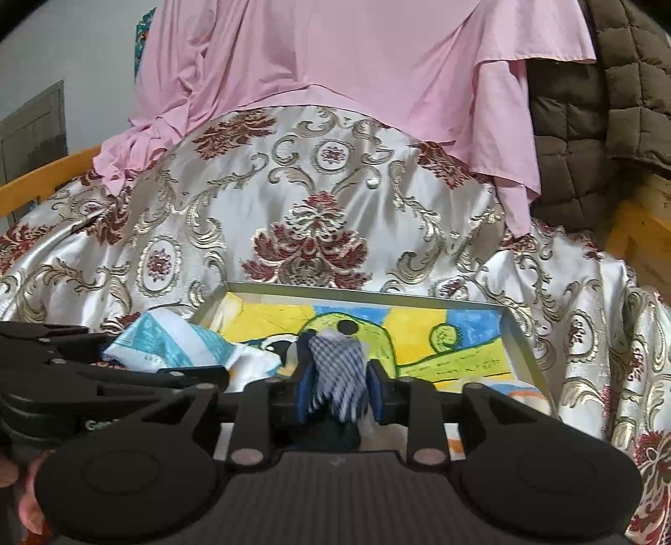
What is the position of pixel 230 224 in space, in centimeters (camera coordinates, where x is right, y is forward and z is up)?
(-14.5, 39.4, 9.1)

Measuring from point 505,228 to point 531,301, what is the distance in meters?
0.133

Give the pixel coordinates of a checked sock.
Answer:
(339, 369)

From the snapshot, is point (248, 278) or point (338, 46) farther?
point (338, 46)

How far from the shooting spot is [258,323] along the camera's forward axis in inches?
13.87

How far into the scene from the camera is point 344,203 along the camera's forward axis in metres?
0.404

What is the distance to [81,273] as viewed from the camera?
30.6cm

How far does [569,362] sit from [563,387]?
30 mm

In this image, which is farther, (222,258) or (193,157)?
(193,157)

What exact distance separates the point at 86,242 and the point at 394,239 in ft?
1.410

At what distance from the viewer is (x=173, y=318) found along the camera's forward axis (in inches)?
7.09

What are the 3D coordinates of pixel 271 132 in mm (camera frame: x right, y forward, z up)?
(-113, 466, 268)

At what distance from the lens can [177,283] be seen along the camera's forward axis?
361 mm

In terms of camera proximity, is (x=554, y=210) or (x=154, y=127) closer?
(x=554, y=210)

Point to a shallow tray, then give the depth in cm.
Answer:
(520, 335), 29.6 cm

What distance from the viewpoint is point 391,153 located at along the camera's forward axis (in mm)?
432

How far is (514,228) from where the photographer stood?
0.452m

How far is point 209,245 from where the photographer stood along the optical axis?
1.253 ft

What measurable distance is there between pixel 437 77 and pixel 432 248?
572 millimetres
